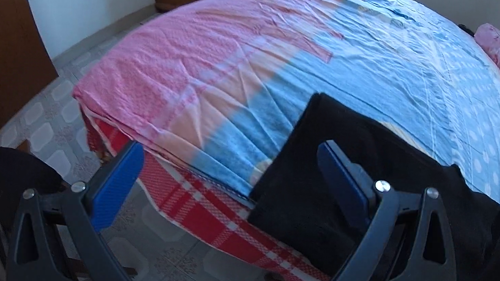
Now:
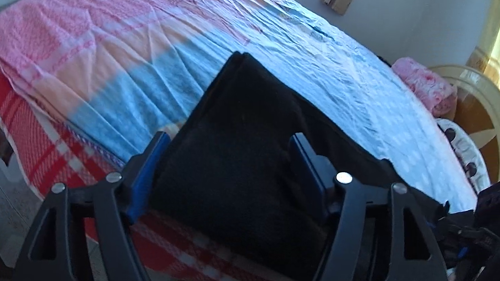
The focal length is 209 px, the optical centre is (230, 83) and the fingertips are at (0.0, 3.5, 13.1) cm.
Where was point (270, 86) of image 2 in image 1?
[344, 120]
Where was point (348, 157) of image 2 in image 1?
[411, 170]
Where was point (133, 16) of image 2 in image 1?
[223, 59]
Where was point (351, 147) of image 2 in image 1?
[415, 160]
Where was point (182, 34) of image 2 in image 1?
[269, 69]
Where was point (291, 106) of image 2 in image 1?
[361, 135]
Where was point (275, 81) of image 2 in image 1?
[348, 115]
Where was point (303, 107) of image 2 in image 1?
[374, 131]
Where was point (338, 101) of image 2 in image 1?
[417, 103]
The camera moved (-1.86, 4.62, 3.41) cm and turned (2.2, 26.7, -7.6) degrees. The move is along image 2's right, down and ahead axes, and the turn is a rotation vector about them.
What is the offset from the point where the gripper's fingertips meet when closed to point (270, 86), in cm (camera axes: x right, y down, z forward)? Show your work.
Same point in image 1: (344, 120)
Lens distortion: too large to triangulate
Depth ≈ 15.3 cm
Right of the camera = (x - centre x) * depth / focal length = (270 - 230) * 15.3 / 209 = 2.9 cm
Down from the camera = (y - centre y) * depth / focal length = (86 - 83) * 15.3 / 209 = 0.2 cm
From the fingertips = (right, down, depth) - fingertips = (2.9, 0.2, 15.3) - (0.0, 3.5, 13.1) = (2.9, -3.3, 2.2) cm
If I closed now, would that point be between the fingertips? no
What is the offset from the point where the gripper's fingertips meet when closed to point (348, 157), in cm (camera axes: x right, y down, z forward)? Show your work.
Same point in image 1: (411, 170)
Lens distortion: too large to triangulate
Depth ≈ 16.3 cm
Right of the camera ≈ 11.1 cm
Down from the camera ≈ 6.9 cm
From the fingertips = (right, down, depth) - fingertips = (11.1, 6.9, 16.3) - (0.0, 3.5, 13.1) = (11.1, 3.4, 3.2) cm
If I closed now, would that point be between the fingertips? no
